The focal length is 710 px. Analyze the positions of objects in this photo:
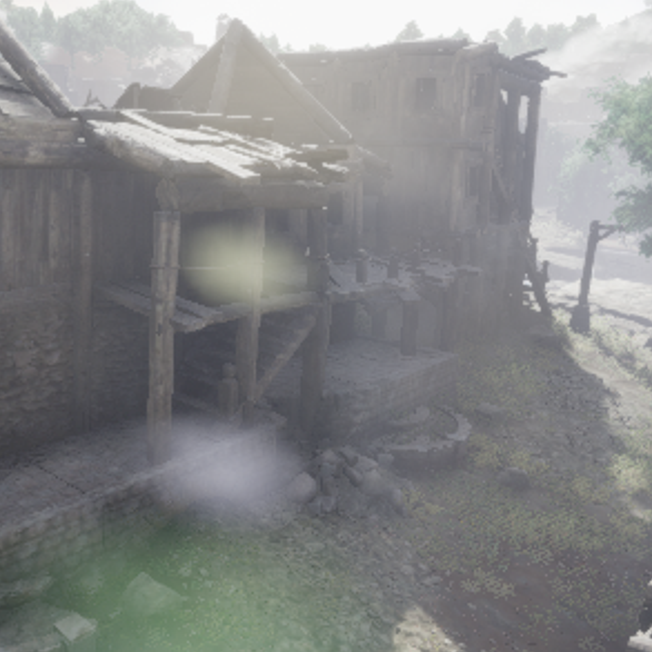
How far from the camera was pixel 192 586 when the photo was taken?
11.3 meters

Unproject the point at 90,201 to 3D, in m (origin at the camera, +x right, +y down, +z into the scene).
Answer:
(-4.37, -2.29, 12.74)

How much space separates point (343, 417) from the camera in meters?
16.8

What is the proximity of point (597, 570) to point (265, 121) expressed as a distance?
1148 centimetres

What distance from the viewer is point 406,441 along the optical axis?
17631 mm

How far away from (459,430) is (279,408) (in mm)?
4763

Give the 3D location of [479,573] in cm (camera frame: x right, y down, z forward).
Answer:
(282, 468, 1375)

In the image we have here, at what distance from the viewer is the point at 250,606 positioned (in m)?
11.4

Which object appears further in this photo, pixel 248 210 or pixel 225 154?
pixel 248 210

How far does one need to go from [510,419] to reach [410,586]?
29.6 feet

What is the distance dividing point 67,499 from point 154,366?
267 centimetres

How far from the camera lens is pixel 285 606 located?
38.1 feet

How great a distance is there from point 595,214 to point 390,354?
229ft

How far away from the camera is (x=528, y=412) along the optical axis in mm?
21790

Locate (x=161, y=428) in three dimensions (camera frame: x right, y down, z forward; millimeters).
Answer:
(-2967, 1826, 12331)

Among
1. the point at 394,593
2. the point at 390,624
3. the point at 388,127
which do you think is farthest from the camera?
the point at 388,127

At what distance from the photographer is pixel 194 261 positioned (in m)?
15.5

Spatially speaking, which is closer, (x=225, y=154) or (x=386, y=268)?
(x=225, y=154)

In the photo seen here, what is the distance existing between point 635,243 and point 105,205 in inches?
2699

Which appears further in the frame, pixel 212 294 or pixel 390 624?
pixel 212 294

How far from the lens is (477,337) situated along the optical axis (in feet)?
86.2

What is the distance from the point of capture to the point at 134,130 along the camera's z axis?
1283 cm

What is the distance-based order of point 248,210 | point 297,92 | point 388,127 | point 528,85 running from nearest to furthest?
1. point 248,210
2. point 297,92
3. point 388,127
4. point 528,85
